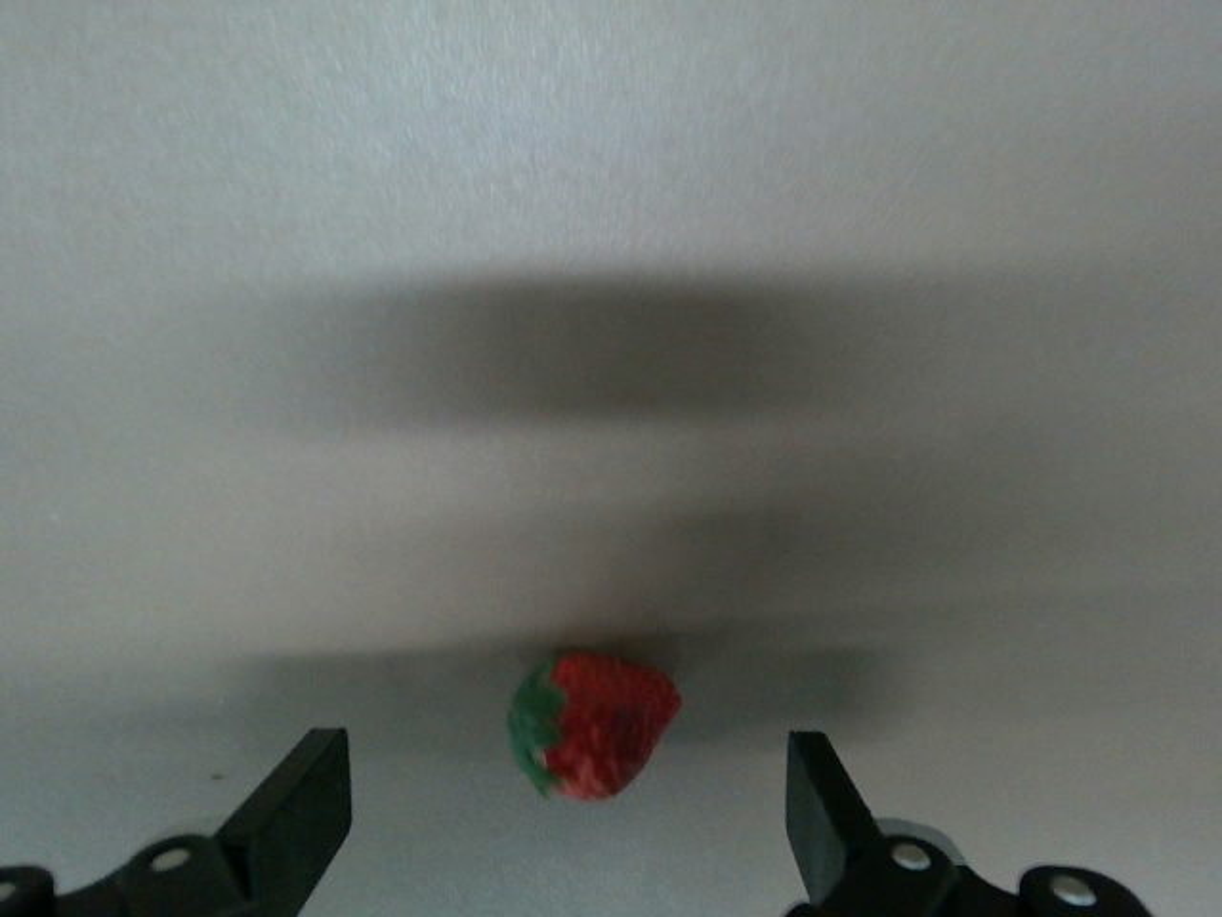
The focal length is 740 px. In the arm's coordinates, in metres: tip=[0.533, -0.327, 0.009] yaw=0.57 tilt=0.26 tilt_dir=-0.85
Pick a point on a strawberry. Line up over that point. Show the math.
Strawberry: pixel (592, 715)
Where the gripper would land: (570, 746)
Error right in the picture ≈ 0.006 m
Error up in the picture ≈ 0.009 m
Picture right, in the arm's axes = (cos(yaw), sin(yaw)) = (cos(0.57), sin(0.57)) = (0.842, 0.540)
Picture up, in the arm's axes = (-sin(yaw), cos(yaw)) = (-0.540, 0.842)
Move = error right × picture right + error up × picture up = 0.006 × (0.842, 0.540) + 0.009 × (-0.540, 0.842) = (0.000, 0.011) m
Goal = tip + move = (0.533, -0.327) + (0.000, 0.011) = (0.533, -0.316) m
Distance to move = √(0.000² + 0.011²) = 0.011 m
Lined up already (within 0.02 m)? 0.011 < 0.02, so yes
